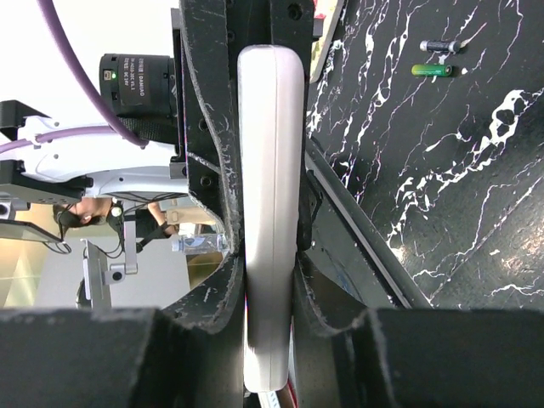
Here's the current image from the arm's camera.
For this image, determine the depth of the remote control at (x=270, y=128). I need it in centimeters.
9.2
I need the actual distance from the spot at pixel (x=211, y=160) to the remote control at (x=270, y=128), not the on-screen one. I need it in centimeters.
8.8
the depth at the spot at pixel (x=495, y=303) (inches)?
10.9
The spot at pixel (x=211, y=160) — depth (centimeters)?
17.4
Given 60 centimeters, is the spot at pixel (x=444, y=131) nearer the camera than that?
Yes
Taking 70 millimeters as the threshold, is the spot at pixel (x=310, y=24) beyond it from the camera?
Yes
